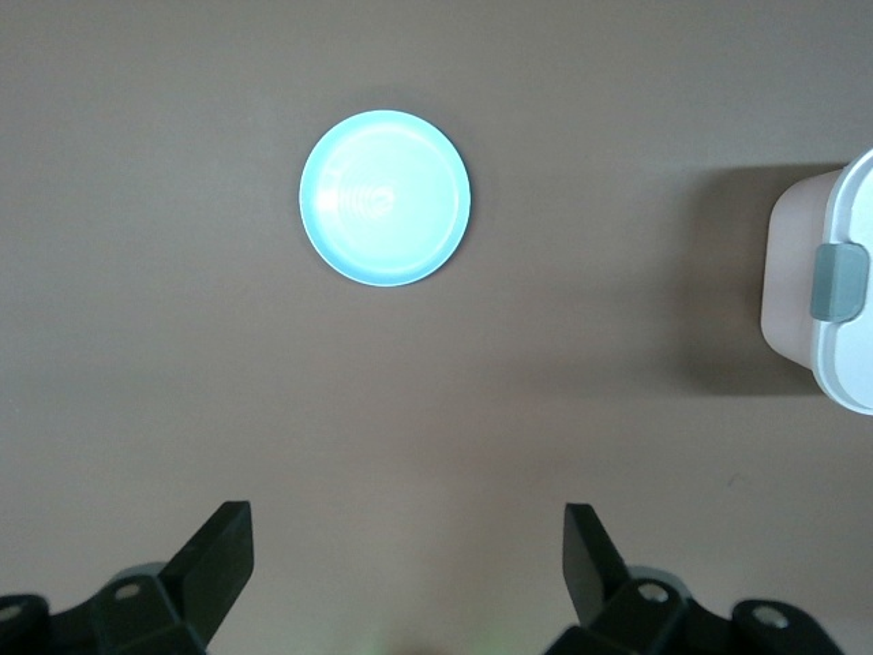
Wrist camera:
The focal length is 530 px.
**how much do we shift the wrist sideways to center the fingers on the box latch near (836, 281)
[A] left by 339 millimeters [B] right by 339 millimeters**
B

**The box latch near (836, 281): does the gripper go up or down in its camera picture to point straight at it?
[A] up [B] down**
A

